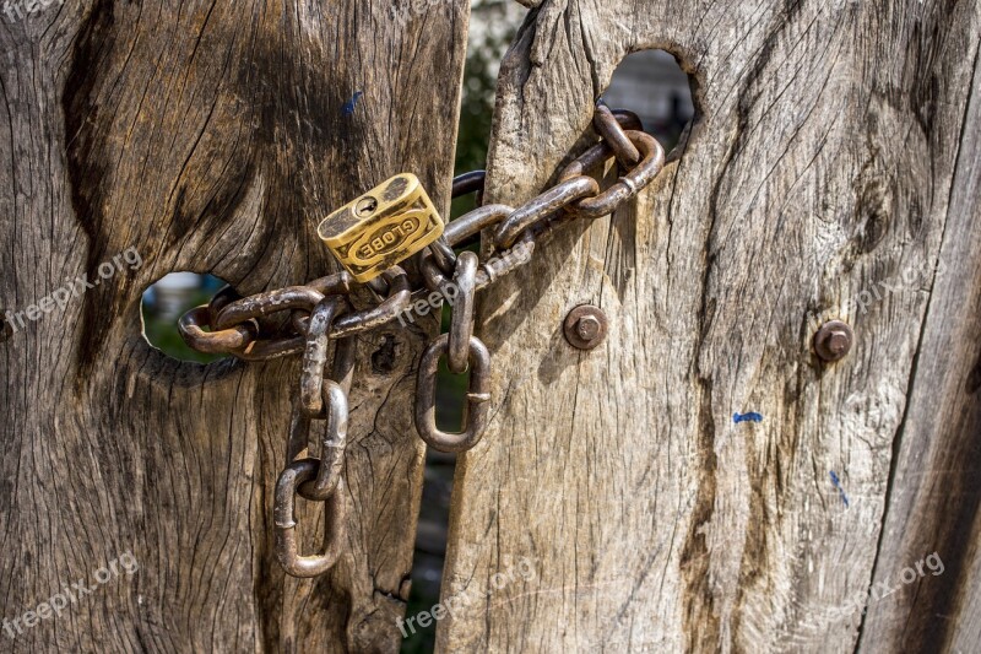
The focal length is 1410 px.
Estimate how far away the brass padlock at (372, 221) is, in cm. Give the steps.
Endpoints: (334, 257), (430, 199)
Physical span ≈ 4.9 cm
Span in pixels = √((430 − 334)² + (257 − 199)²) = 112 px
Depth = focal length × physical span / span in pixels = 1410 × 4.9 / 112 = 61.7 cm
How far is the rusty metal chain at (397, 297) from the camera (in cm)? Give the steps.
Endpoints: (632, 114), (288, 574)
Physical span ≈ 26.1 cm
Span in pixels = √((632 − 288)² + (574 − 114)²) = 574 px
Depth = focal length × physical span / span in pixels = 1410 × 26.1 / 574 = 64.1 cm
